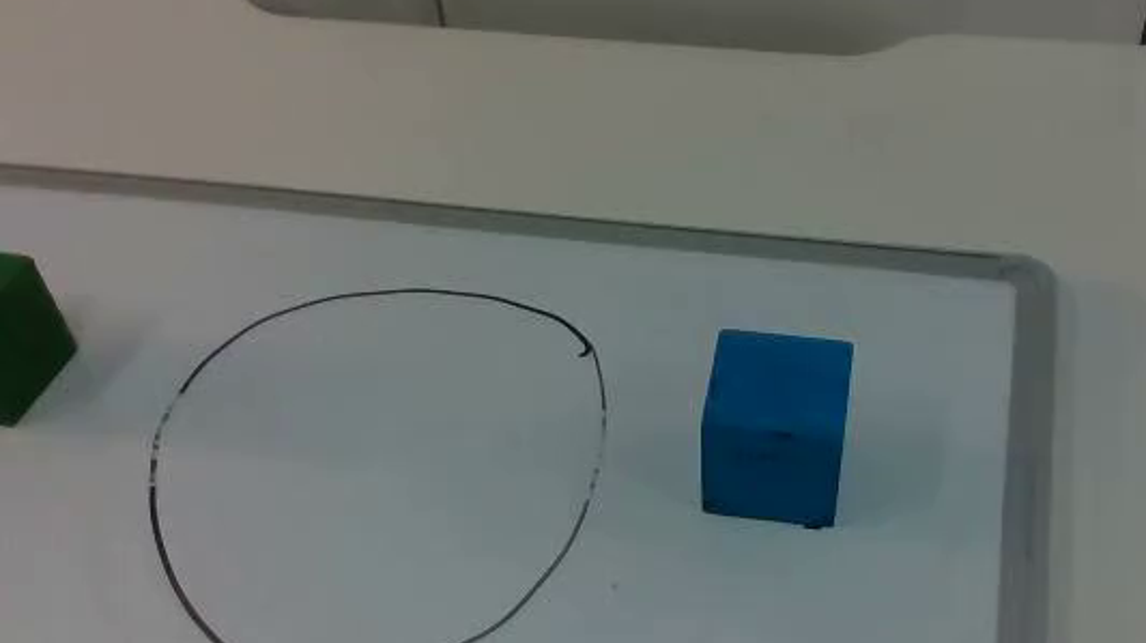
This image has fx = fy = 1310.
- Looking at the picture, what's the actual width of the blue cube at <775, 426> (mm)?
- 49mm
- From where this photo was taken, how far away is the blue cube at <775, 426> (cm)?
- 43.9cm
